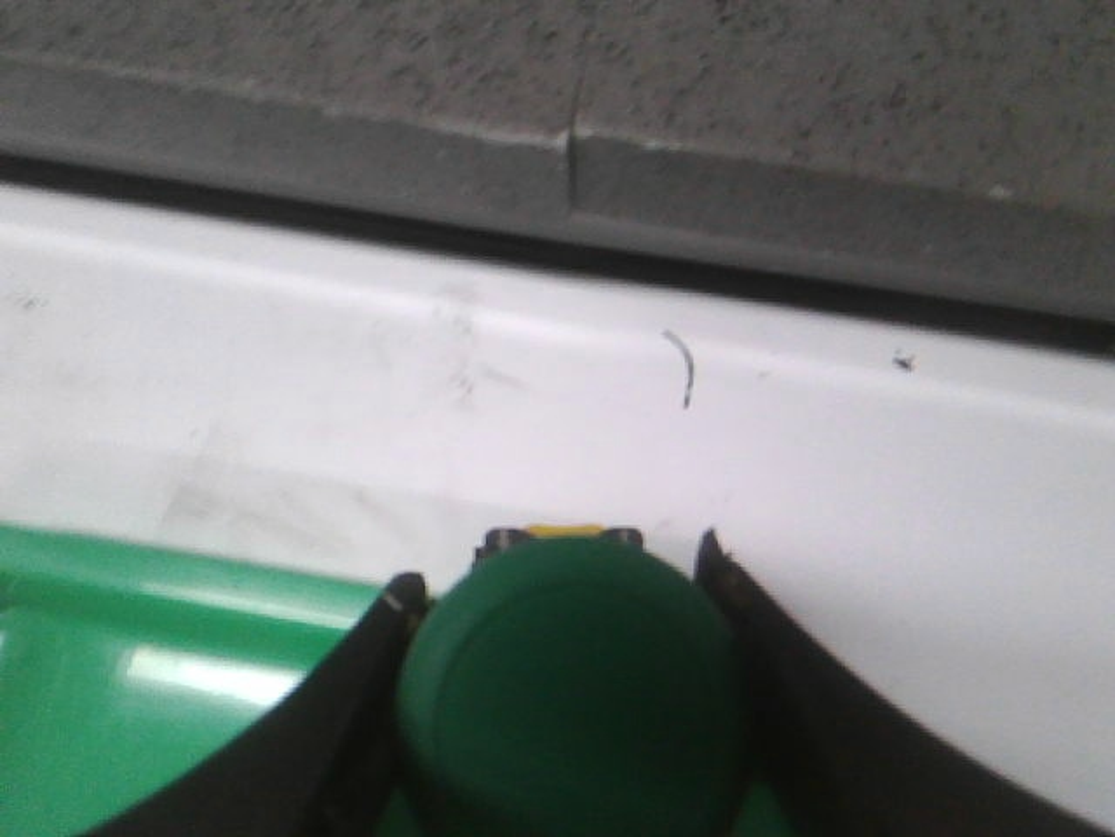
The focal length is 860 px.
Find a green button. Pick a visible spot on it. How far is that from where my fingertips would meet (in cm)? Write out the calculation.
Where the fingertips would meet: at (574, 633), depth ≈ 11.7 cm
Green button: at (570, 698), depth ≈ 8.2 cm
Forward = object depth - fingertip depth = 8.2 - 11.7 = -3.5 cm
Right of the fingertips ≈ -0.1 cm
Down from the fingertips ≈ -0.3 cm
Total distance = sqrt(forward^2 + right^2 + down^2) = sqrt((-3.5)^2 + (-0.1)^2 + (-0.3)^2) = 3.5 cm
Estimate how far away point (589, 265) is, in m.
0.290
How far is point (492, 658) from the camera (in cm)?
8.4
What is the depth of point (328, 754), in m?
0.072
